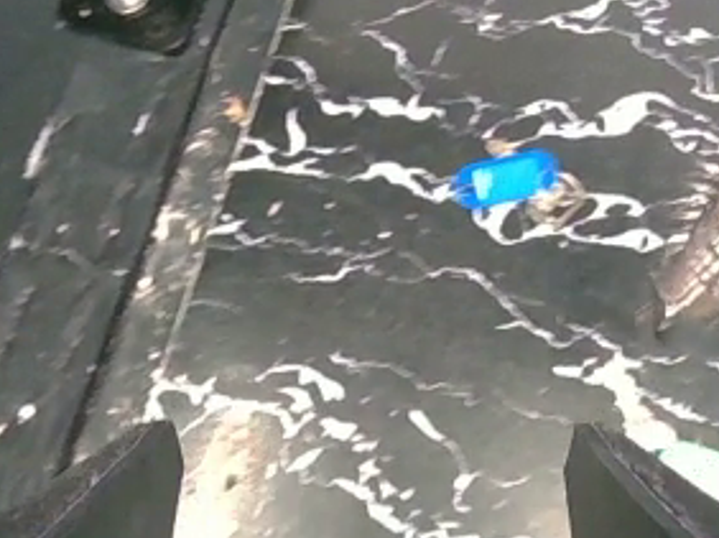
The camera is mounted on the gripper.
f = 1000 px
Give the depth of pixel (x=271, y=21) relative to the camera. Give it in cm. Roughly is fine. Roughly 51cm.
Give me the depth of pixel (x=582, y=235). Give it in cm. Roughly is fine. Roughly 47cm.
Looking at this photo, what's the depth of pixel (x=643, y=281)? Give it in cm. Roughly is fine. Roughly 46cm.
Estimate how far from the lens pixel (x=551, y=370) is. Give it in cm. Roughly is fine. Roughly 45cm.
Range to pixel (x=340, y=342)? Give it in cm. Roughly is fine. Roughly 46cm.
is pixel (x=141, y=85) closer than 100cm to the camera
Return a boolean. True
distance camera pixel (x=251, y=118)
Give it in cm. Roughly is fine. Roughly 50cm.
